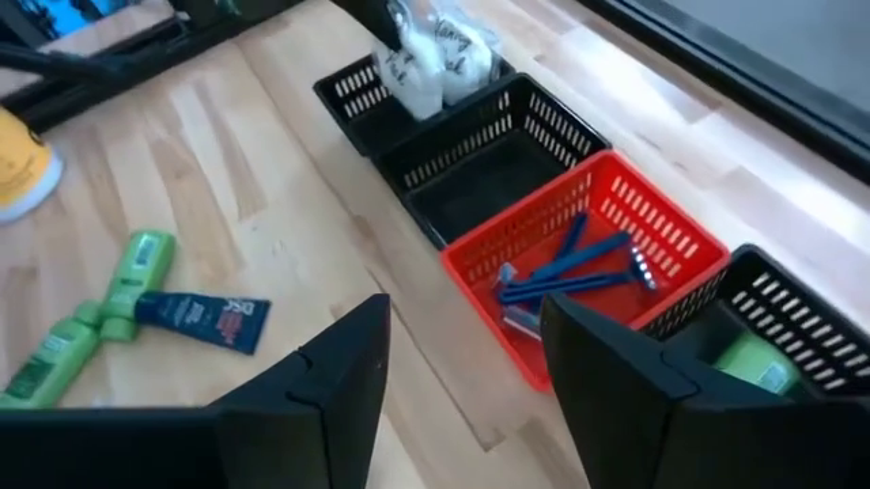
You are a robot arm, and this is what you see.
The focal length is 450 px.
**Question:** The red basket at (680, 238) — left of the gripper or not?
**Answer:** nope

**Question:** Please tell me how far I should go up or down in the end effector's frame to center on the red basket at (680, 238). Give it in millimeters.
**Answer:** 46 millimeters down

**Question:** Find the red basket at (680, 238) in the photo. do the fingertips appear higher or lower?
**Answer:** lower

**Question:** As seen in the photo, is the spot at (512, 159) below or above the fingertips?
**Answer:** above

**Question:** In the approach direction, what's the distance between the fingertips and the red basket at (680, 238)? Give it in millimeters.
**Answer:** 190 millimeters

